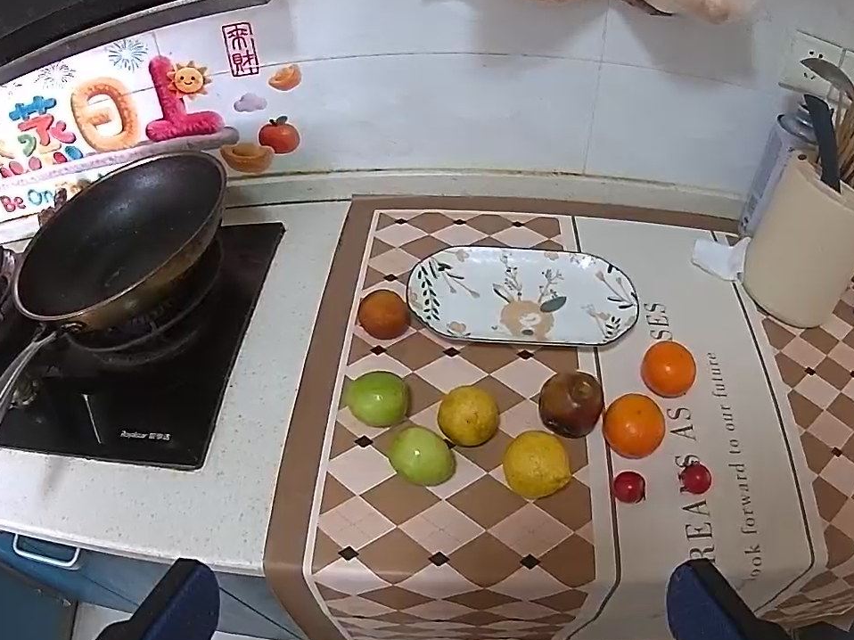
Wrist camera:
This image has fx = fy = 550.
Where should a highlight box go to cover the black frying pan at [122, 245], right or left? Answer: left
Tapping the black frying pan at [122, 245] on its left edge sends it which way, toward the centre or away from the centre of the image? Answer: toward the centre
